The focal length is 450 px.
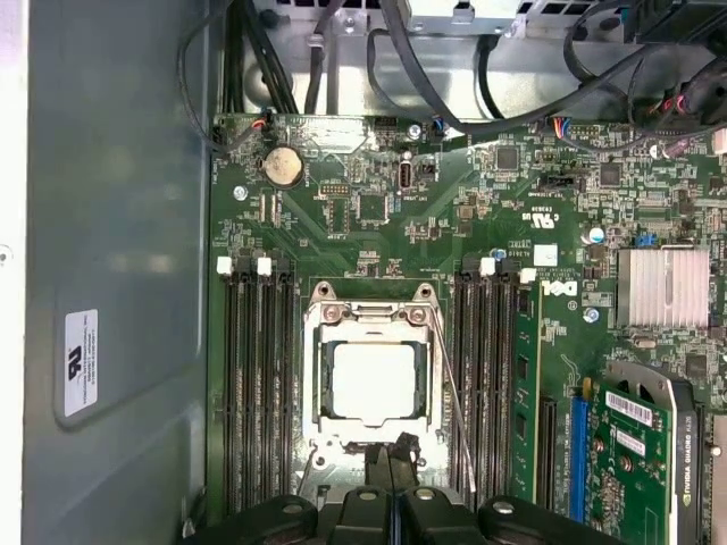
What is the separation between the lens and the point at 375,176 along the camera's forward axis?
9.78 inches

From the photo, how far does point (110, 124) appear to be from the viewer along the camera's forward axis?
0.151 m

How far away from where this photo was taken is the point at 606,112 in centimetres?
26.2

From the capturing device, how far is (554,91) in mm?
263

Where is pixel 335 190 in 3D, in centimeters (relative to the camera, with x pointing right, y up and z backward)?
(-1.5, 4.9, -24.8)

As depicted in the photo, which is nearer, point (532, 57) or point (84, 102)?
point (84, 102)

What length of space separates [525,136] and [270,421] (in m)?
0.211

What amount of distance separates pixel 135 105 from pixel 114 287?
70 millimetres

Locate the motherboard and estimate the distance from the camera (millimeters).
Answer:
(375, 217), 249 millimeters

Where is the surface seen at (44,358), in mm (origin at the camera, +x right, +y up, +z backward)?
(-86, -22, -121)

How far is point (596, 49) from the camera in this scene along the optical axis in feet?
0.867

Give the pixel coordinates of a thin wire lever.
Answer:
(459,416)

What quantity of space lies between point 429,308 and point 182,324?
127mm

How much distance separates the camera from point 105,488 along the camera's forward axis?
0.504 ft

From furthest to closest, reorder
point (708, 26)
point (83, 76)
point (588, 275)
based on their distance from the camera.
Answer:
point (588, 275)
point (708, 26)
point (83, 76)

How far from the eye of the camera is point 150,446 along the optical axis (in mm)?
188

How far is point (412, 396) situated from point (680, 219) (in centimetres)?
18.1

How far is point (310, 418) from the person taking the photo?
0.247m

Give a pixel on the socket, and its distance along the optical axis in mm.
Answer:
(369,310), 243 mm

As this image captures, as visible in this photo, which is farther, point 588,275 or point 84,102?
point 588,275
